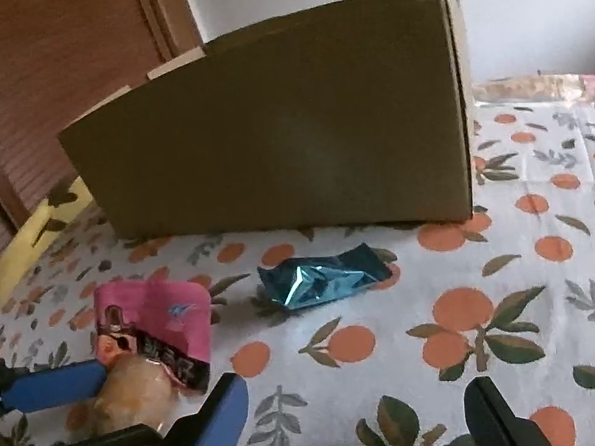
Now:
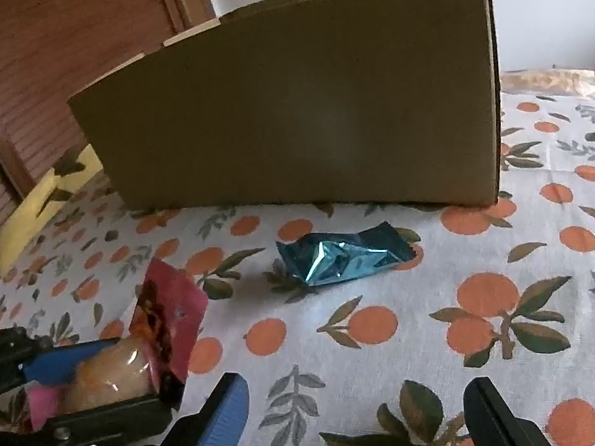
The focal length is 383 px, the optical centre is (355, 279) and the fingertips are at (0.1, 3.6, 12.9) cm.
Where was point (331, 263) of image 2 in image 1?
[309, 286]
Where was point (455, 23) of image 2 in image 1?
[417, 46]
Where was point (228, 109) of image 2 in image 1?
[210, 140]
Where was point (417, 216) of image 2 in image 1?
[394, 236]
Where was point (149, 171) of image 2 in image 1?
[138, 201]
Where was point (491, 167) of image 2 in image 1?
[464, 184]
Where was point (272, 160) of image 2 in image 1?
[253, 188]
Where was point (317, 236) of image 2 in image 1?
[297, 260]
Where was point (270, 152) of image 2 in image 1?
[252, 180]
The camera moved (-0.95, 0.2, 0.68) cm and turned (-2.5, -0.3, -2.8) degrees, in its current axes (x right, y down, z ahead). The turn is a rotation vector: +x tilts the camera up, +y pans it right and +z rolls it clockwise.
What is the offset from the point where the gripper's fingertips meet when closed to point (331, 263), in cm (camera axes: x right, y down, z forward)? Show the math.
Same point in image 1: (309, 286)
Lens distortion: small
With the camera's turn undone = (309, 286) rotated by (2.5, 0.3, 2.8) degrees = (311, 267)
Disparity in x = 311 - 331 = -20 px
Pixels from centre = 311 - 355 = -44 px
Depth = (focal length * move right - pixels from centre * move ahead) / disparity = (383 * (-0.95) - (-44) * 0.68) / (-20) = (-363.85 - (-29.92)) / (-20) = -333.93 / (-20) = 16.7 cm
Right of the camera = (x - centre x) * depth / focal length = (331 - 355) * 16.7 / 383 = -1.0 cm
Down from the camera = (y - centre y) * depth / focal length = (263 - 279) * 16.7 / 383 = -0.7 cm
Offset = (right, down, depth) - fingertips = (-1.0, -0.7, 16.7) - (0.1, 3.6, 12.9) = (-1.1, -4.3, 3.8) cm
Would closing now pinch that exact spot? no
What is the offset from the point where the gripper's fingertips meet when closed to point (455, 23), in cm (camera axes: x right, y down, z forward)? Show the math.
Same point in image 1: (417, 46)
Lens distortion: too large to triangulate
Depth by eye ≈ 13.2 cm
Right of the camera ≈ 4.2 cm
Down from the camera ≈ -10.9 cm
Offset = (right, down, depth) - fingertips = (4.2, -10.9, 13.2) - (0.1, 3.6, 12.9) = (4.1, -14.5, 0.3) cm
Would closing now pinch that exact spot? no
